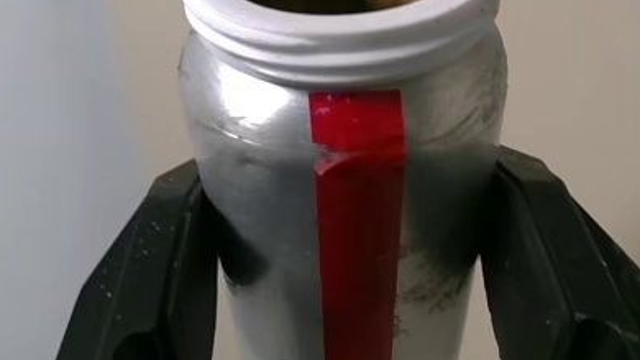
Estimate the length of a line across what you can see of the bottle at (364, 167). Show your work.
True size ≈ 4.5 cm
Endpoints: (199, 167), (493, 167)
Apparent size = 493 − 199 = 294 px
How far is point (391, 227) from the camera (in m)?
0.093
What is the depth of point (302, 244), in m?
0.096
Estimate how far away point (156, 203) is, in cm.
10.1
